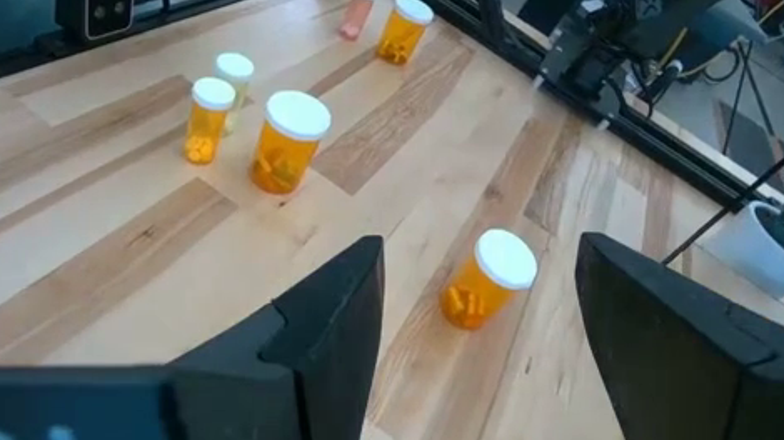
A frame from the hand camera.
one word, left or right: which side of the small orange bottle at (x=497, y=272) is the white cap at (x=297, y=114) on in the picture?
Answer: left
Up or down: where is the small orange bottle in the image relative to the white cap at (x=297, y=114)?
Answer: down
